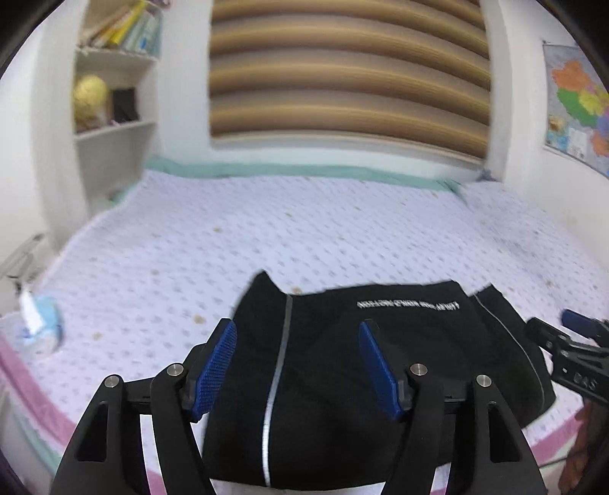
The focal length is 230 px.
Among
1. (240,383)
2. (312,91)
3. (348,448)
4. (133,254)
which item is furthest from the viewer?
(312,91)

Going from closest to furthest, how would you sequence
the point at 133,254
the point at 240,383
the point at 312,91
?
the point at 240,383
the point at 133,254
the point at 312,91

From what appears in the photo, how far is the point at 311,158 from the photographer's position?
92.3 cm

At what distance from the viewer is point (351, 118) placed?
795mm

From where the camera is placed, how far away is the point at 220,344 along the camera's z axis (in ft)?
0.303

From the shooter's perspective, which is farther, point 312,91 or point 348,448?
point 312,91

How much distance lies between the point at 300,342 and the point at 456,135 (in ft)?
3.566

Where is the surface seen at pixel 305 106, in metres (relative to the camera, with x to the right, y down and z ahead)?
(0.018, -0.600, 0.772)

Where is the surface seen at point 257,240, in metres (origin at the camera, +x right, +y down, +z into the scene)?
(-0.113, -0.053, 0.596)

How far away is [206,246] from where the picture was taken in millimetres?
573

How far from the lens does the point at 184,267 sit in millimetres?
510

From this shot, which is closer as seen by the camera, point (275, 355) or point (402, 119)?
point (275, 355)

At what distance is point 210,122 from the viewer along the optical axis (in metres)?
0.803

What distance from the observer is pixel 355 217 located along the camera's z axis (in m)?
0.680

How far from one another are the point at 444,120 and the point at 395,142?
10.84 inches

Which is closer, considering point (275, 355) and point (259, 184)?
point (275, 355)

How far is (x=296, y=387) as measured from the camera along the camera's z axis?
242 millimetres

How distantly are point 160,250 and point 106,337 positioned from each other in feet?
0.936

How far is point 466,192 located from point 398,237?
1.299 feet

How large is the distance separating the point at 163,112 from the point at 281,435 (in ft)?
3.907

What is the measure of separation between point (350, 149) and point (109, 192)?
1.101m

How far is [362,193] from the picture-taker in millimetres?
791

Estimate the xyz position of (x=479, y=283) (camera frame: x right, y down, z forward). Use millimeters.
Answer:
(432, 55, 444)
